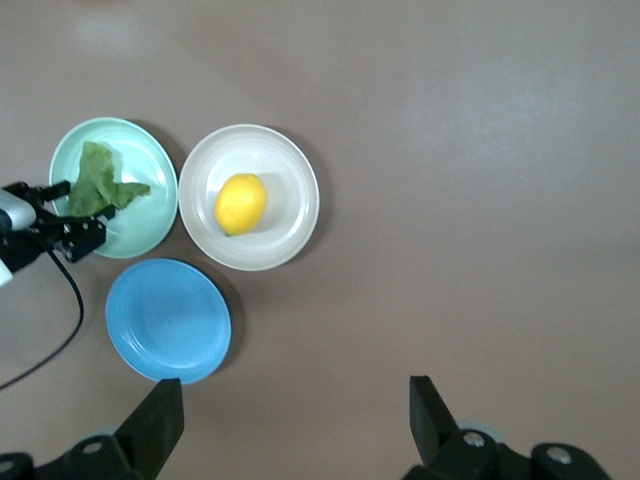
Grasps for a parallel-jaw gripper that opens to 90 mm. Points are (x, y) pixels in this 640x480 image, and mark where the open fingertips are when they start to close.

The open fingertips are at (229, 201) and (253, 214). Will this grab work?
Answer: No

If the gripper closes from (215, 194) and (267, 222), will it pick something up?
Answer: Yes

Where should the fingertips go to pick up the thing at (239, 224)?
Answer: [[217, 189], [269, 219]]

